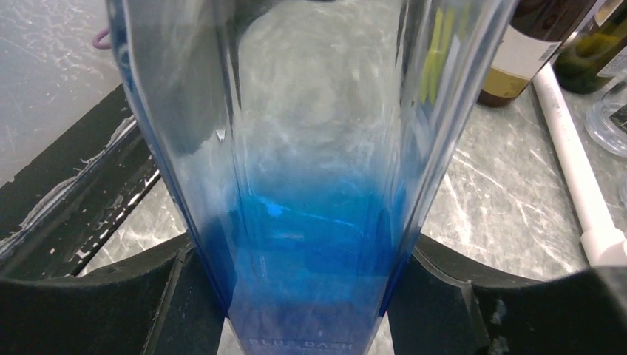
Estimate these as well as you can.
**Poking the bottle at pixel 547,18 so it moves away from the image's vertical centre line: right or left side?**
left

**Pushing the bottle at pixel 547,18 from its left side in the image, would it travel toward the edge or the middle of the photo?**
the edge

